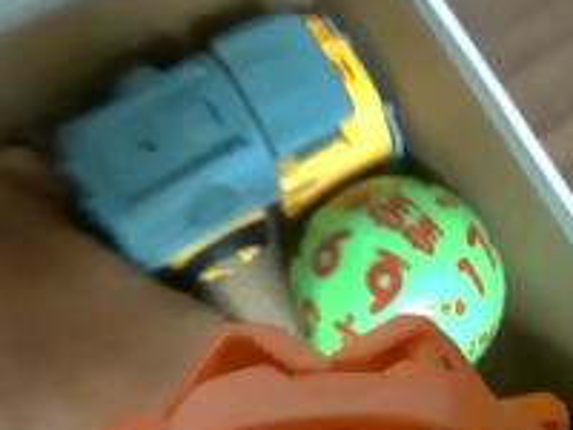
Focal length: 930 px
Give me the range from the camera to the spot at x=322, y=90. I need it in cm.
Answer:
26.8 cm
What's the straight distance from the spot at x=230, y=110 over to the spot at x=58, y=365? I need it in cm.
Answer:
8.3 cm
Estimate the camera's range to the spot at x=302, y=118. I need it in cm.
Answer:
26.5 cm
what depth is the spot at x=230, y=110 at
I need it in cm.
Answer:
26.2 cm
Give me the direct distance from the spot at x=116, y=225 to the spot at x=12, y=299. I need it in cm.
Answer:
3.4 cm
